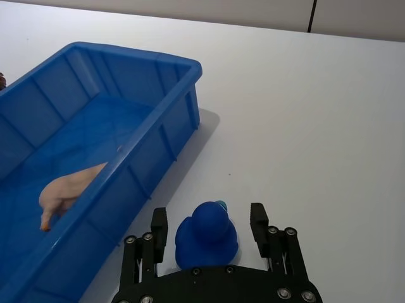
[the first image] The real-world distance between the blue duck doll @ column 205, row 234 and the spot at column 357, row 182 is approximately 146 millimeters.
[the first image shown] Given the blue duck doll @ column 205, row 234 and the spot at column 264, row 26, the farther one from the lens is the spot at column 264, row 26.
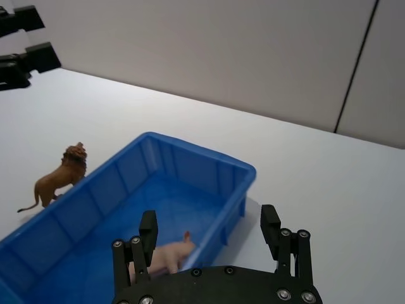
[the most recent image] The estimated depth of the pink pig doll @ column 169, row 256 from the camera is 257 millimeters.
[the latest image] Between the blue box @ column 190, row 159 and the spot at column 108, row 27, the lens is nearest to the blue box @ column 190, row 159.
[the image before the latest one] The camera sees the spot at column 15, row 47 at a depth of 477 millimeters.
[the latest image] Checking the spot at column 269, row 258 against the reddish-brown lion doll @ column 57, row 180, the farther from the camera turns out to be the reddish-brown lion doll @ column 57, row 180.
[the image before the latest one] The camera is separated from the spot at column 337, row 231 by 192 millimeters.
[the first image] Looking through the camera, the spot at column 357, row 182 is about 215 millimeters away.
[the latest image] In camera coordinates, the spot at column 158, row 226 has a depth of 321 millimeters.
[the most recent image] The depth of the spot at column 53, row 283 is 271 millimeters.
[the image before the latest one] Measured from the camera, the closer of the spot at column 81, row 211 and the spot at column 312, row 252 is the spot at column 81, row 211.
